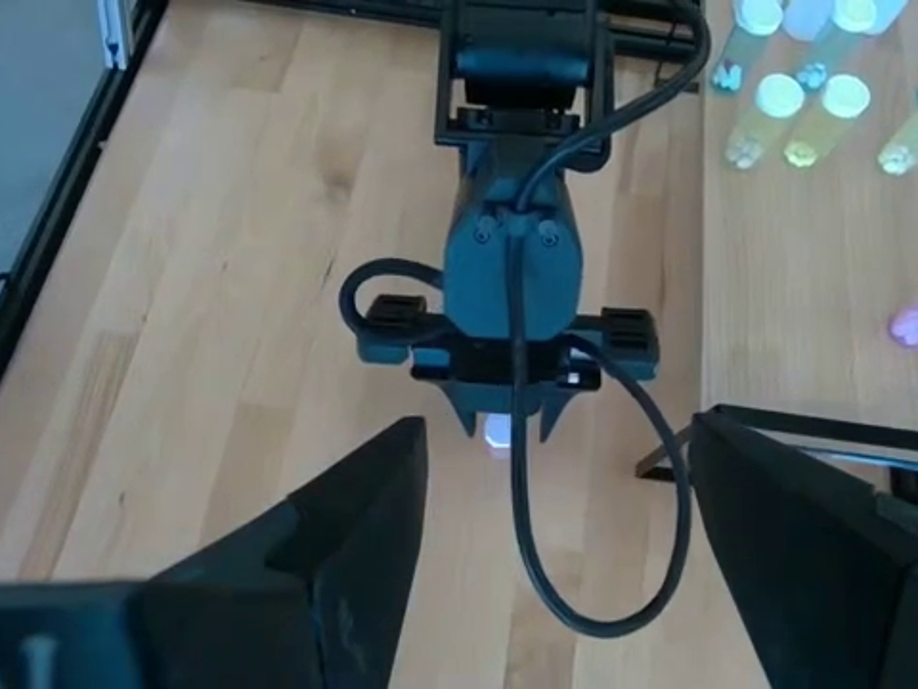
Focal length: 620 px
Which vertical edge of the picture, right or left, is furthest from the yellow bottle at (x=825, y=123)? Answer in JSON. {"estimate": "left"}
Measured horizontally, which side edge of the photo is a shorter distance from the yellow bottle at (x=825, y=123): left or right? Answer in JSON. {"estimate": "right"}
